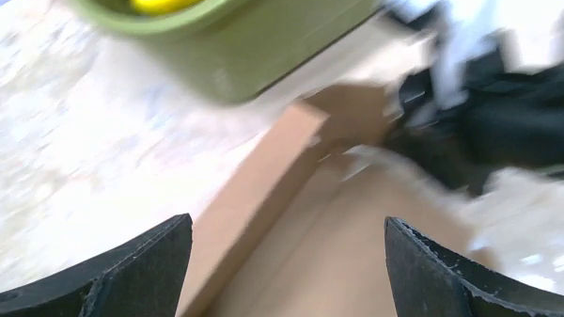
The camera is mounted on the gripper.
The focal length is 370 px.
The axial distance from the jaws to the green fruit bin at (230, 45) is 0.170 m.
In this image, the depth of the box at (287, 290) is roughly 0.334 m.
The green fruit bin lies to the gripper's left.
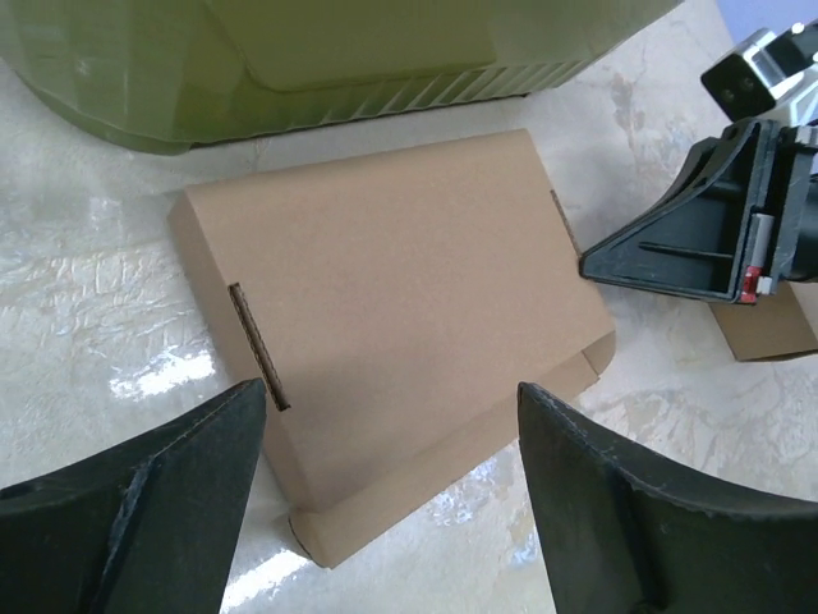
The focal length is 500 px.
The axial distance from the jaws to the green bin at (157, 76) is 0.075 m.
In this image, the depth of the plain brown corrugated-cardboard paper box at (393, 287) is roughly 0.209 m.
The green bin lies to the gripper's left.
